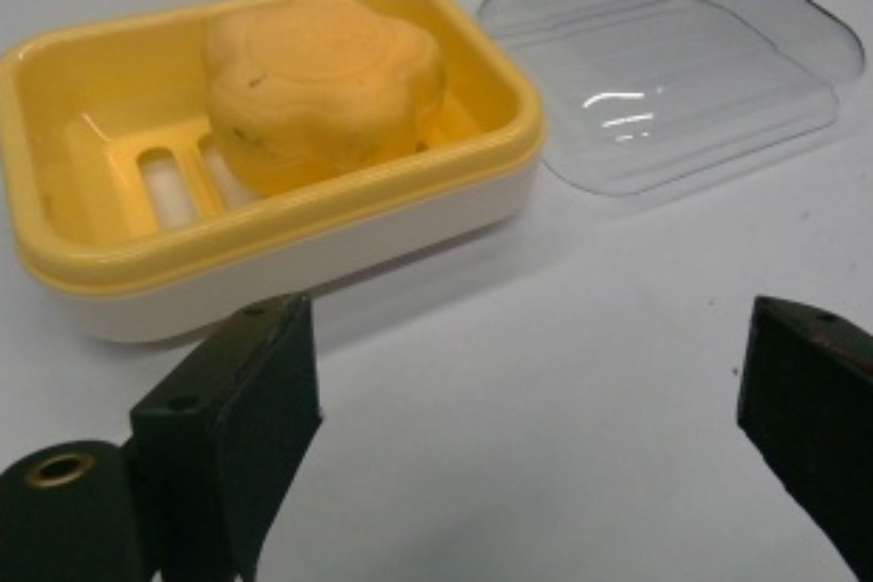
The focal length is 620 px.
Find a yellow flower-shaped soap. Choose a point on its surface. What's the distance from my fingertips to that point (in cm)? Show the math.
Where the fingertips would meet: at (521, 337), depth ≈ 11.4 cm
Yellow flower-shaped soap: at (326, 69), depth ≈ 14.9 cm
Ahead = object depth − fingertip depth = 14.9 − 11.4 = 3.5 cm
Right of the fingertips ≈ -4.4 cm
Down from the fingertips ≈ -6.3 cm
Straight-line distance = √(ahead² + right² + down²) = √(3.5² + (-4.4)² + (-6.3)²) = 8.4 cm
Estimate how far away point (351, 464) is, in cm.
13.9
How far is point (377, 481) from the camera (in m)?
0.137
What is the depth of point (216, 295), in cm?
14.1
